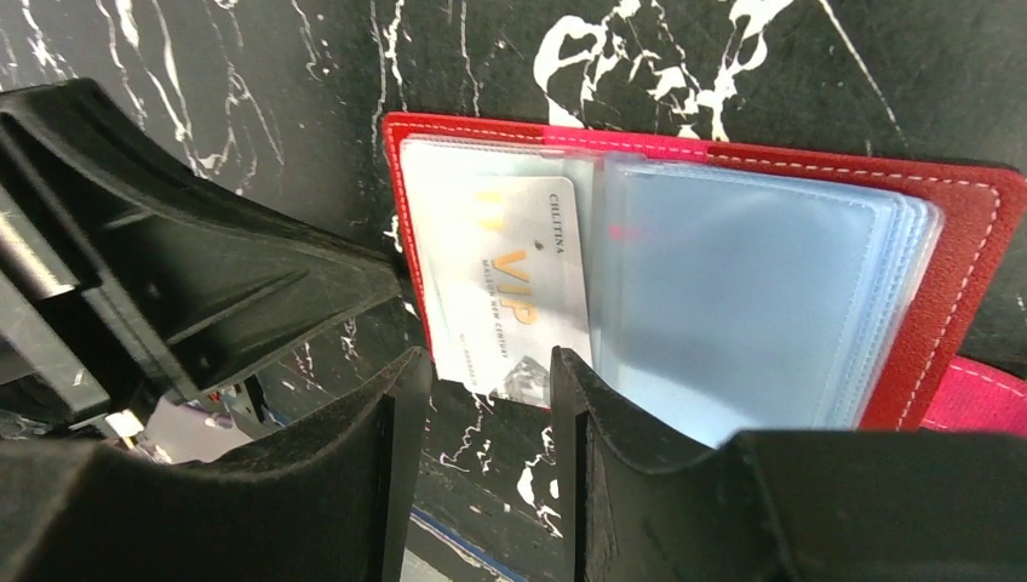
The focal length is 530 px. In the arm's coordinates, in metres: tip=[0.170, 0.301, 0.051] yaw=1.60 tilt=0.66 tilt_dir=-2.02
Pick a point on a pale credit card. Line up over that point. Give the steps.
Pale credit card: pixel (508, 275)
Spot straight below the gripper: (536, 312)
Error right in the picture ~ -0.010 m
Error up in the picture ~ 0.011 m
Picture right, in the arm's axes = (cos(yaw), sin(yaw)) = (cos(1.60), sin(1.60)) = (-0.029, 1.000)
Picture up, in the arm's axes = (-sin(yaw), cos(yaw)) = (-1.000, -0.029)
Move = error right * picture right + error up * picture up = -0.010 * (-0.029, 1.000) + 0.011 * (-1.000, -0.029) = (-0.011, -0.010) m
New position = tip + move = (0.170, 0.301) + (-0.011, -0.010) = (0.159, 0.291) m
Length of the move = sqrt((-0.011)**2 + (-0.010)**2) = 0.015 m
Lined up before the move (within 0.02 m)? 0.015 < 0.02, so yes
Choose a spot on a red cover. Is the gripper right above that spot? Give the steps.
Red cover: pixel (979, 194)
Spot straight below the gripper: (536, 312)
Error right in the picture ~ 0.093 m
Error up in the picture ~ 0.059 m
Picture right, in the arm's axes = (cos(yaw), sin(yaw)) = (cos(1.60), sin(1.60)) = (-0.029, 1.000)
Picture up, in the arm's axes = (-sin(yaw), cos(yaw)) = (-1.000, -0.029)
Move = error right * picture right + error up * picture up = 0.093 * (-0.029, 1.000) + 0.059 * (-1.000, -0.029) = (-0.062, 0.091) m
New position = tip + move = (0.170, 0.301) + (-0.062, 0.091) = (0.108, 0.392) m
Length of the move = sqrt((-0.062)**2 + 0.091**2) = 0.110 m
Lined up (within 0.02 m)? 0.110 >= 0.02, so no
